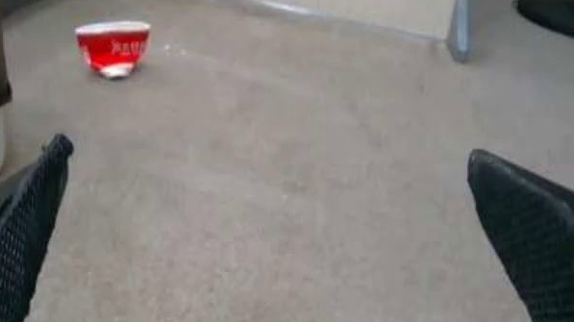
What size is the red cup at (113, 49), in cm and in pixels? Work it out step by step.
True span ≈ 13.6 cm
Edges: (80, 49), (144, 49)
Span in the image = 144 − 80 = 64 px
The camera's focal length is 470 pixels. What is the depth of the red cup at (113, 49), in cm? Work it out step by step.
Depth = focal length × true span ÷ span in the image = 470 × 13.6 ÷ 64 = 99.9 cm
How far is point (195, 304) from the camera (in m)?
0.577
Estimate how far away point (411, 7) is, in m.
1.386
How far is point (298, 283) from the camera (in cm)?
61.6
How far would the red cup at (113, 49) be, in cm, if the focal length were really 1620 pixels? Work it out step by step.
Depth = focal length × true span ÷ span in the image = 1620 × 13.6 ÷ 64 = 344.2 cm
